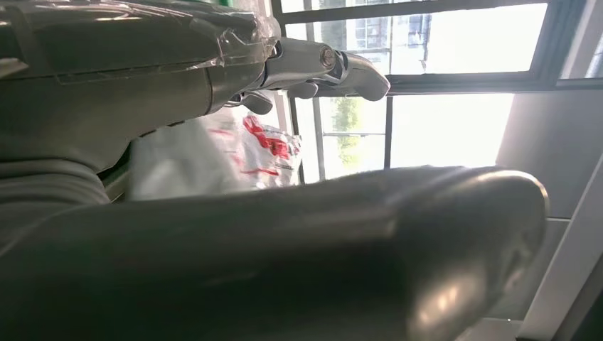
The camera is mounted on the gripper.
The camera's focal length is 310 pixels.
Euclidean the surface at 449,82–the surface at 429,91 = 0.14m.
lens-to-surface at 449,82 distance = 1.99m.
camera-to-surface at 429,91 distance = 2.02m.
